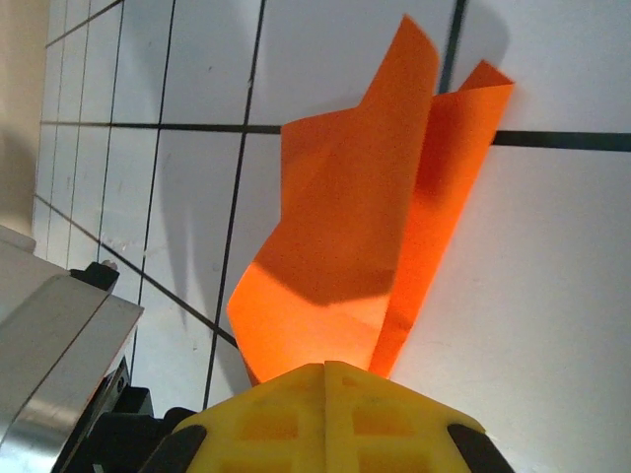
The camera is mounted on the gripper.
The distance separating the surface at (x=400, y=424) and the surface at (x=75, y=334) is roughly 7.0 centimeters.
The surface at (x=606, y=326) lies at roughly 8.5 centimeters from the camera.
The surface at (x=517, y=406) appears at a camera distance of 9.7 centimeters.
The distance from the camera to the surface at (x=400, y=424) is 7.0 centimeters.
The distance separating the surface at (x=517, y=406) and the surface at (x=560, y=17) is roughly 9.6 centimeters.
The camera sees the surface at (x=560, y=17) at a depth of 9.3 centimeters.
